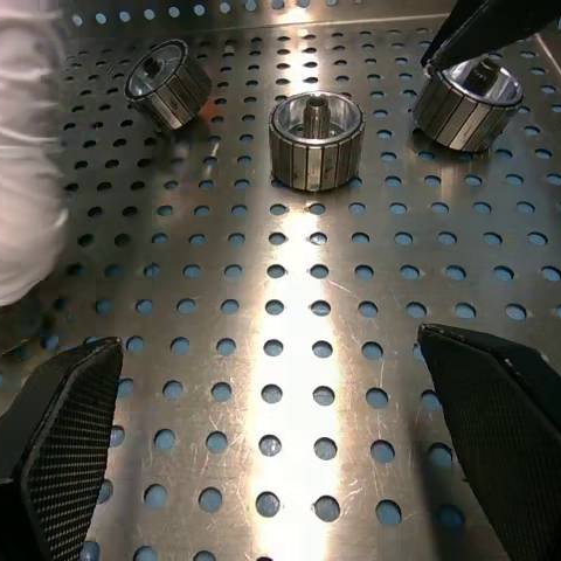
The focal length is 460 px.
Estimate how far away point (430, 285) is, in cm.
15.7
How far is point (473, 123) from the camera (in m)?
0.183
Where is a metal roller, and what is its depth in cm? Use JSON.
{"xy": [316, 129], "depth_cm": 18.6}
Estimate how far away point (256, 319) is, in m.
0.158
